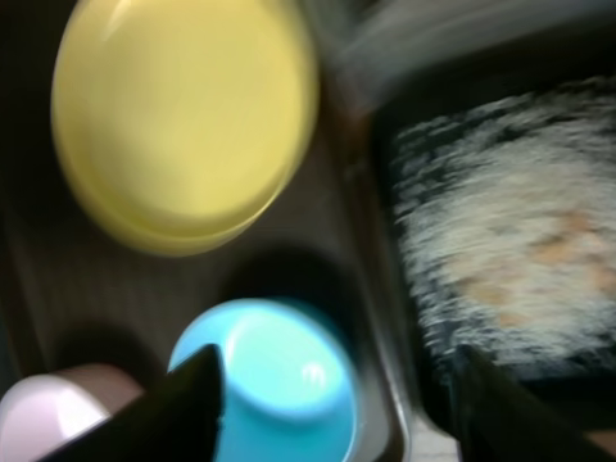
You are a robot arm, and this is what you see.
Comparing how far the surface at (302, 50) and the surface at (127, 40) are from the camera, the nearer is the surface at (302, 50).
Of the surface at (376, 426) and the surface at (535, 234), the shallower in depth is the surface at (535, 234).
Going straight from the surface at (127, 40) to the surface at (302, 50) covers 13.3 cm.
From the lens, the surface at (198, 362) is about 8.3 cm away.
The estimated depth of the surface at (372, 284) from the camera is 26.3 cm.
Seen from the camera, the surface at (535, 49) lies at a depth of 21.5 cm.
